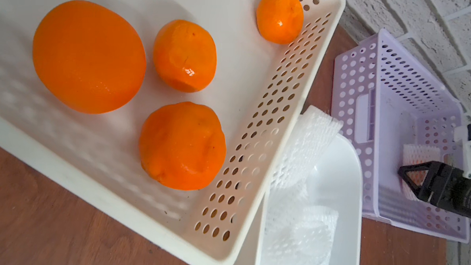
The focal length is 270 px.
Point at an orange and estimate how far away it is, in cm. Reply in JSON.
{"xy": [90, 63], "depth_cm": 18.5}
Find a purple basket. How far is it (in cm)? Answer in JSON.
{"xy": [394, 106], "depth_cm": 54.8}
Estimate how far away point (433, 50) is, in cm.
50.0
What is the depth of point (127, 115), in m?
0.249
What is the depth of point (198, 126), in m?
0.213
